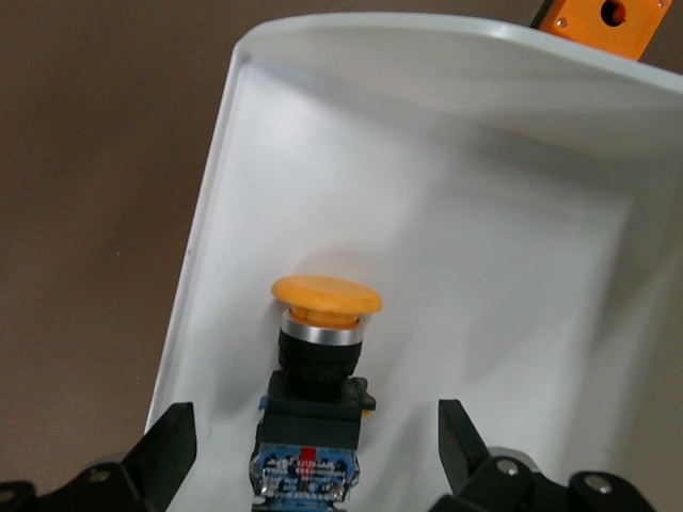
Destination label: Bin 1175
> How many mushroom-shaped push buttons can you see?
One
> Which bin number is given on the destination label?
The destination label says bin 1175.
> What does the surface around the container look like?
A plain brown surface
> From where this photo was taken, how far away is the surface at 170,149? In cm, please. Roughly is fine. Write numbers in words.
Thirty-six centimetres
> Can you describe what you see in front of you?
I see a white, round-cornered container on a brown surface, with a push button that has a yellow-orange mushroom cap, a silver collar and a black body with a blue section below. My two black gripper fingers are at the bottom of the view, on either side of the button. Part of an orange object with a round hole shows at the top right.
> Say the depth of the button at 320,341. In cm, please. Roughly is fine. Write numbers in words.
Thirteen centimetres
